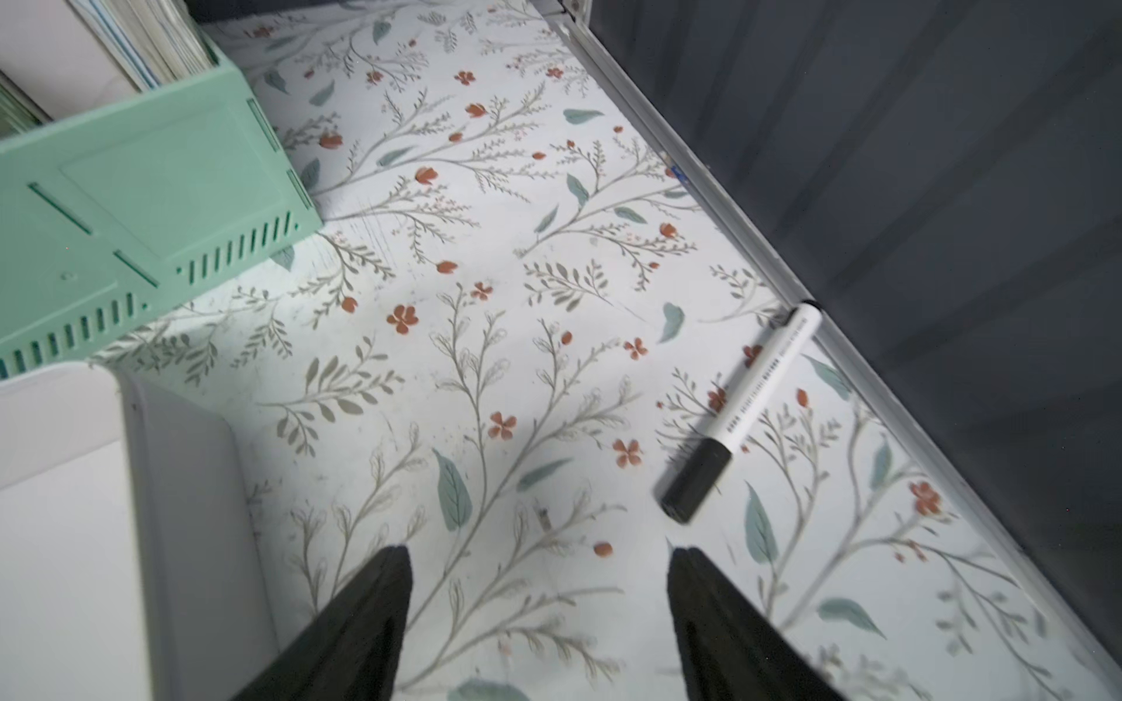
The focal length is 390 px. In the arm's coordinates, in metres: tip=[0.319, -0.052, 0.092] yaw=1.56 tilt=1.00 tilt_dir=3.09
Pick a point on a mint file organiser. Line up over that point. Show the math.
Mint file organiser: pixel (139, 200)
Where the gripper would land: (532, 577)
Offset right in the image ≈ -0.179 m
Offset up in the image ≈ 0.132 m
Image right, in the arm's axes = (cos(yaw), sin(yaw)) = (cos(1.56), sin(1.56)) = (0.011, 1.000)
Image up, in the arm's axes = (-sin(yaw), cos(yaw)) = (-1.000, 0.011)
Move = offset right · image right + offset up · image up = -0.179 · (0.011, 1.000) + 0.132 · (-1.000, 0.011) = (-0.134, -0.178) m
New position = tip + move = (0.319, -0.052) + (-0.134, -0.178) = (0.185, -0.230) m
Distance to move = √((-0.134)² + (-0.178)²) = 0.223 m
Lined up already (within 0.02 m)? 0.223 ≥ 0.02, so no
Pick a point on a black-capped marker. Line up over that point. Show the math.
Black-capped marker: pixel (741, 417)
Where the gripper would land: (532, 577)
Offset right in the image ≈ 0.100 m
Offset up in the image ≈ 0.065 m
Image right, in the arm's axes = (cos(yaw), sin(yaw)) = (cos(1.56), sin(1.56)) = (0.011, 1.000)
Image up, in the arm's axes = (-sin(yaw), cos(yaw)) = (-1.000, 0.011)
Move = offset right · image right + offset up · image up = 0.100 · (0.011, 1.000) + 0.065 · (-1.000, 0.011) = (-0.064, 0.101) m
New position = tip + move = (0.319, -0.052) + (-0.064, 0.101) = (0.255, 0.049) m
Distance to move = √((-0.064)² + 0.101²) = 0.120 m
Lined up already (within 0.02 m)? 0.120 ≥ 0.02, so no
